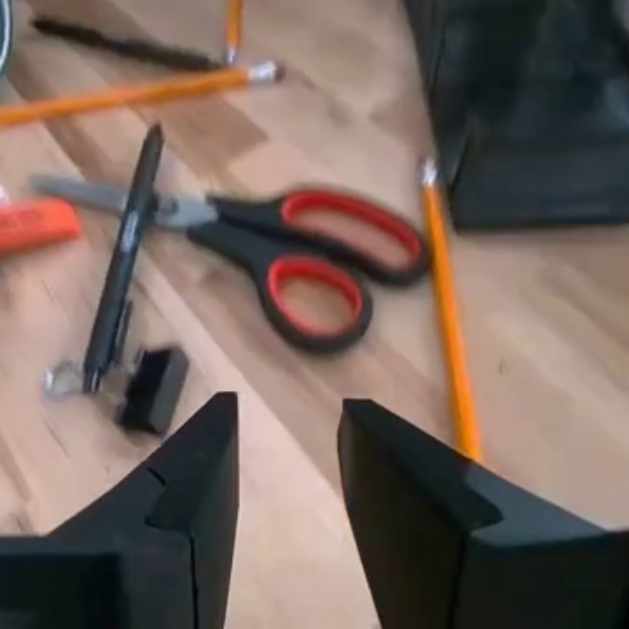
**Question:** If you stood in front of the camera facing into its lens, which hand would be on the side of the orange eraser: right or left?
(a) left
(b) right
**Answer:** b

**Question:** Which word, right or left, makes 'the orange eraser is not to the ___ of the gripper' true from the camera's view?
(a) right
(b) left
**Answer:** a

